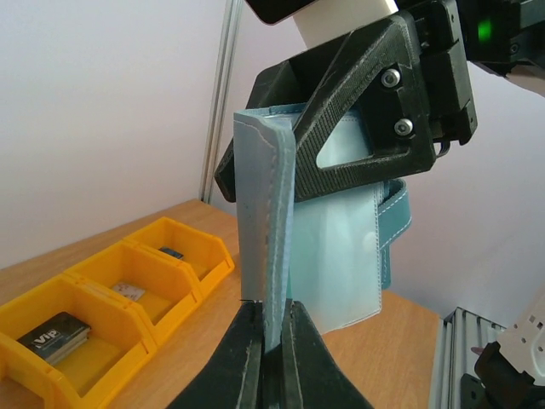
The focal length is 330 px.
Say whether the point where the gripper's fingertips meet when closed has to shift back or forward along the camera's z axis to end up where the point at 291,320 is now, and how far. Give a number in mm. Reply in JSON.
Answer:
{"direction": "back", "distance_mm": 18}

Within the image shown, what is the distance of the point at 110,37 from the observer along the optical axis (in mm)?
590

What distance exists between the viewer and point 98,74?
0.596 meters

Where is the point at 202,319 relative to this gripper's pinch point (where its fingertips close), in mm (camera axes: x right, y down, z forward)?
(-115, 166, 469)

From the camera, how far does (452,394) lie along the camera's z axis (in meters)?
0.533

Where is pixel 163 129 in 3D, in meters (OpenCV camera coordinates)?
(-0.251, -0.169, 0.783)

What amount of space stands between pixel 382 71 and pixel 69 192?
66.2 cm

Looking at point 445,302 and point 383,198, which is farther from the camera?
point 445,302

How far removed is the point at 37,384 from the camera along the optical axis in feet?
1.242

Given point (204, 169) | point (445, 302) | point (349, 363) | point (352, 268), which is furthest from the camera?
point (204, 169)

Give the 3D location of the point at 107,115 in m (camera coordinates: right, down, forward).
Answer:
(-0.315, -0.168, 0.644)

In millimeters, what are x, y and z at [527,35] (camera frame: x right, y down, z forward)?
(148, -96, 190)

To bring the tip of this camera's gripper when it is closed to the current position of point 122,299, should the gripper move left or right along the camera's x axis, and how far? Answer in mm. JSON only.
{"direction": "left", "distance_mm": 206}

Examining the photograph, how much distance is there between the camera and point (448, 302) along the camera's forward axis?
755mm

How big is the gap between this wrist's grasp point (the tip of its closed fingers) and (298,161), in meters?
0.051

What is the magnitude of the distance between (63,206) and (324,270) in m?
0.651

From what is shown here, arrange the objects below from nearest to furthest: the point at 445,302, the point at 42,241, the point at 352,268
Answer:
1. the point at 352,268
2. the point at 42,241
3. the point at 445,302

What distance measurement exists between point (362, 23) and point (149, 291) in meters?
0.561

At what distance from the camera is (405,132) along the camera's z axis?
138 mm

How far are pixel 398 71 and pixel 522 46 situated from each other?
0.121m

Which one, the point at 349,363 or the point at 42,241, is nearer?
the point at 349,363

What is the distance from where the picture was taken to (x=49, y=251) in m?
0.640

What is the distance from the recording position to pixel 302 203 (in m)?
0.127

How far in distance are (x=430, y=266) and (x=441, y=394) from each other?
0.944ft

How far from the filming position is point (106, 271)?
0.562 metres

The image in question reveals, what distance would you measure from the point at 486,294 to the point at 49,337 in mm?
811

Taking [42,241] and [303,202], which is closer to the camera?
[303,202]
